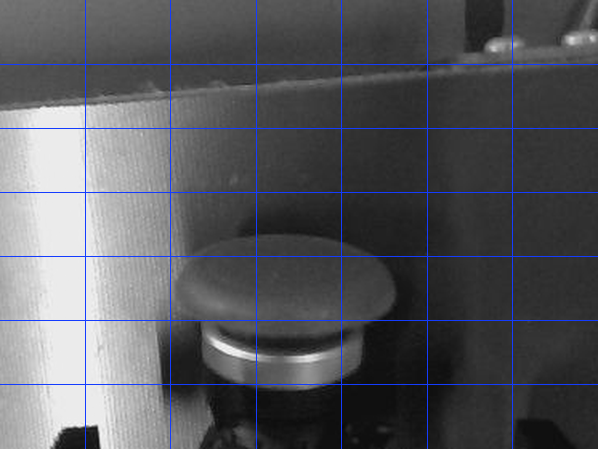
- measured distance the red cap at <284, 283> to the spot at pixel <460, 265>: 0.039 m
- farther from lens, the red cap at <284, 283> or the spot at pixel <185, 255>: the spot at pixel <185, 255>
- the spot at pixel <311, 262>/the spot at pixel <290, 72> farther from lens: the spot at pixel <290, 72>
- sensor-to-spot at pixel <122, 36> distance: 0.219 m
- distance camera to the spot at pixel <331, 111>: 0.148 m
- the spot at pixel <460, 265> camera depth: 0.152 m
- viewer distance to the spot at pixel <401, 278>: 0.154 m
